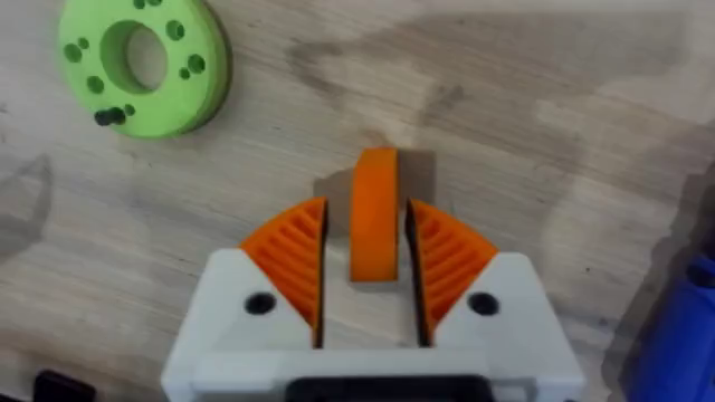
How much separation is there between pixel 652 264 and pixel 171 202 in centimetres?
30.8

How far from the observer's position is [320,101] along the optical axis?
241 millimetres

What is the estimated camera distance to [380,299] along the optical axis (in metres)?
0.277

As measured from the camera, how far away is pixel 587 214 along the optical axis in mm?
246

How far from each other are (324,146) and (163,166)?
0.349 feet

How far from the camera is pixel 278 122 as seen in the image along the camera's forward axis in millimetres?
247

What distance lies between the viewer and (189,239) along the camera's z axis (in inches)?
10.90

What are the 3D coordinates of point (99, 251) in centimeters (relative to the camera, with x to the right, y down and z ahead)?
(-18.4, 4.0, 28.6)

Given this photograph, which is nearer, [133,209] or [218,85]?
[218,85]

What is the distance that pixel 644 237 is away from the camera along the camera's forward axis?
0.809 ft

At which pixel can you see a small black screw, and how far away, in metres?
(108,115), 0.225 metres

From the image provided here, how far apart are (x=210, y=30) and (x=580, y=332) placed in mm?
293

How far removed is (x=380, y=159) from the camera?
21.9 cm

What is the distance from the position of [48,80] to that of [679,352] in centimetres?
40.6

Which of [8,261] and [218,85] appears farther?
[8,261]

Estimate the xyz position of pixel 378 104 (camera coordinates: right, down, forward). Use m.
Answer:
(0.009, -0.053, 0.238)

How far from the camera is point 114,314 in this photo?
302 mm

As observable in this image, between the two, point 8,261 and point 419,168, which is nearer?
point 419,168
